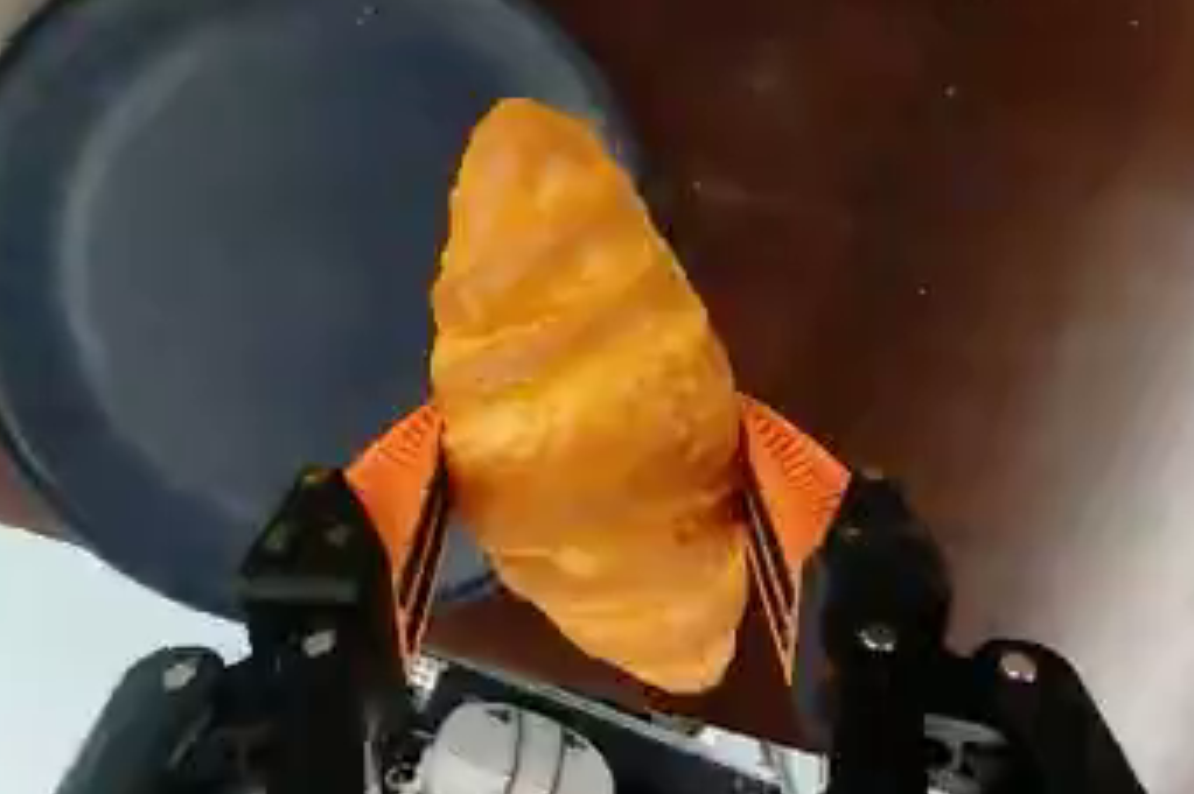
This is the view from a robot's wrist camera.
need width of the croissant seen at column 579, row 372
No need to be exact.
6 cm

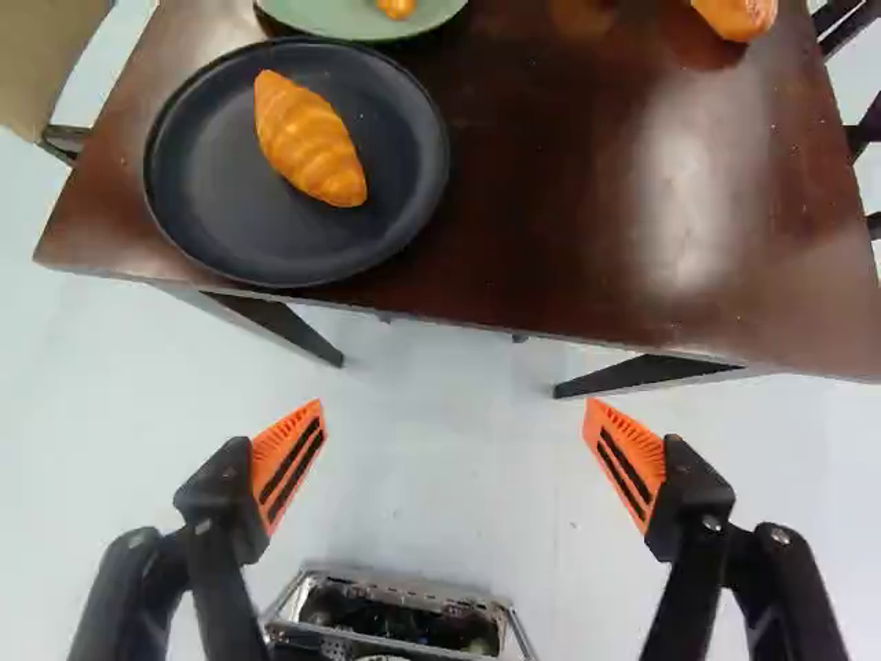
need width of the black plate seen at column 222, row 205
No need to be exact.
25 cm

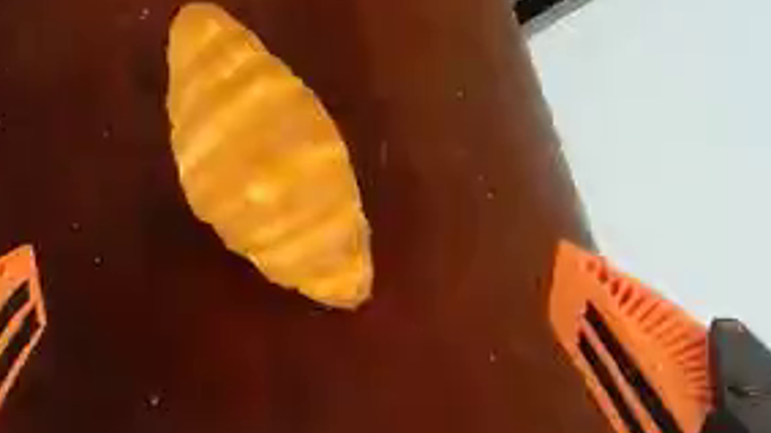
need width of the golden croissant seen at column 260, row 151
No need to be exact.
7 cm

